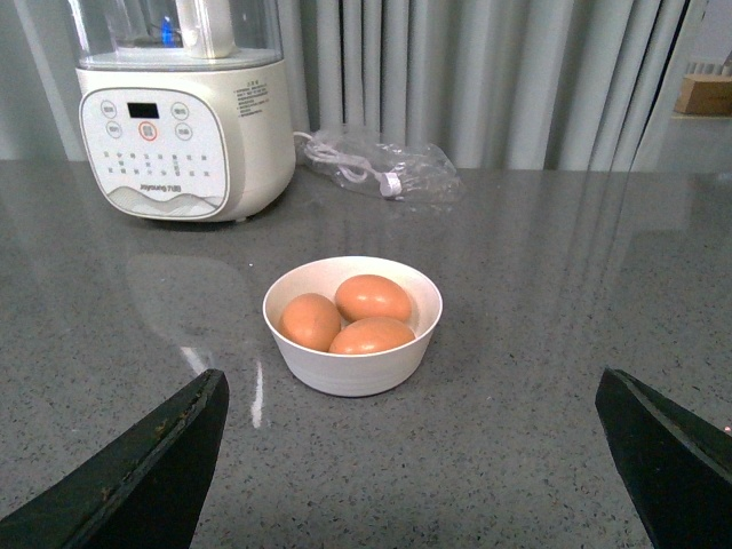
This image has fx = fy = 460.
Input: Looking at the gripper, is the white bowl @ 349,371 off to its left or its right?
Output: left
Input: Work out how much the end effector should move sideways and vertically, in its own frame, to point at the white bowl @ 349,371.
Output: 18 mm left, 107 mm down
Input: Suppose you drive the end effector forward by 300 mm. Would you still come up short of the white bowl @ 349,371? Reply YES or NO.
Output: NO
